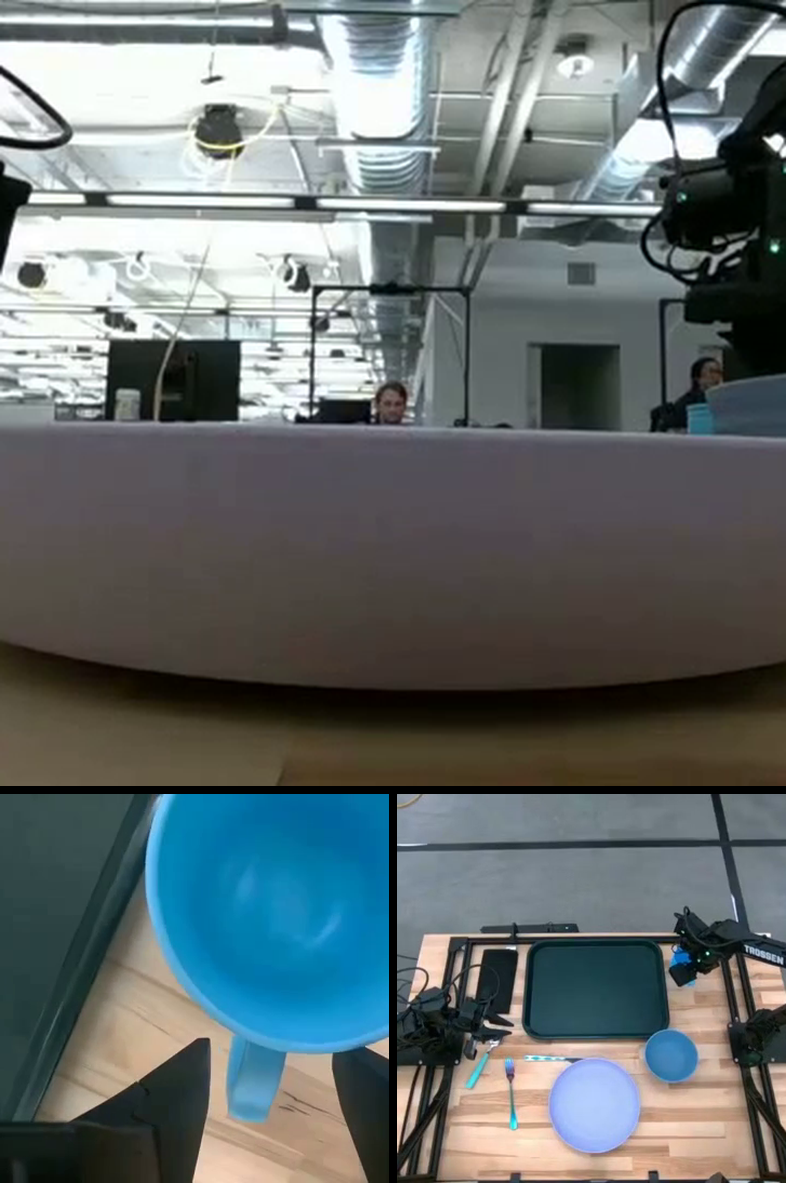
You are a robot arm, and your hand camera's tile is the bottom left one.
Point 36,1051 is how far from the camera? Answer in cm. 19.2cm
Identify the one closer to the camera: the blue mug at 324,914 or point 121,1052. the blue mug at 324,914
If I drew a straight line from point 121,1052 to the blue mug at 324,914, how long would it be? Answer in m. 0.123m
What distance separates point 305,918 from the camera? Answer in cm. 14.1cm
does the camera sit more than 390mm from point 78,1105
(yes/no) no
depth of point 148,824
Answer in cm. 16.4cm
